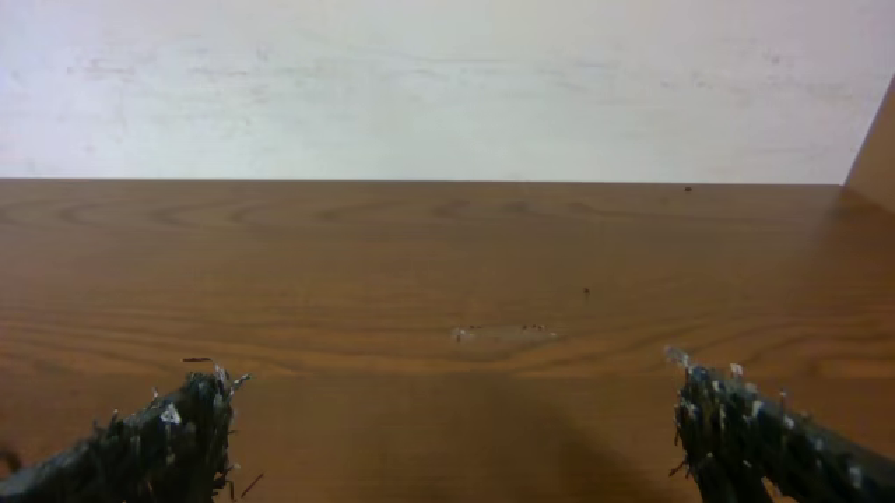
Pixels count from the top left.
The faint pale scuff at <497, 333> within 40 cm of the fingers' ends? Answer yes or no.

yes

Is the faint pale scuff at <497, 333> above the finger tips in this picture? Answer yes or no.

yes

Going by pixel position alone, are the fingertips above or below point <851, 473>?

above

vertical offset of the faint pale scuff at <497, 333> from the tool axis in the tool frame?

down by 14.1 cm

